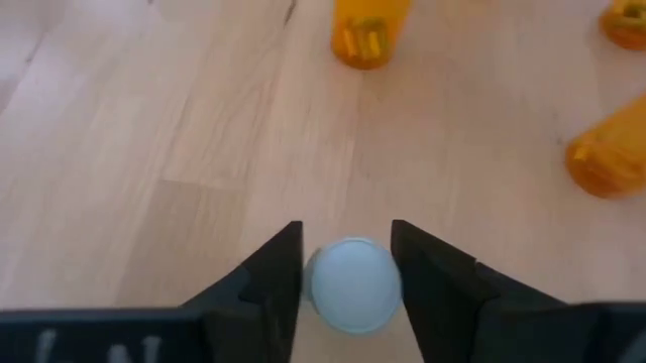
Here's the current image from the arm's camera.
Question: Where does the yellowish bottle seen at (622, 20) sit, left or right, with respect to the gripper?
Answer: Right.

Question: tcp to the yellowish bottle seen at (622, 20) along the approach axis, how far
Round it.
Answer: 14 centimeters.

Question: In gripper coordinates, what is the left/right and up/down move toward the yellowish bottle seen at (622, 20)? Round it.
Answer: Right 18 centimeters / up 8 centimeters.

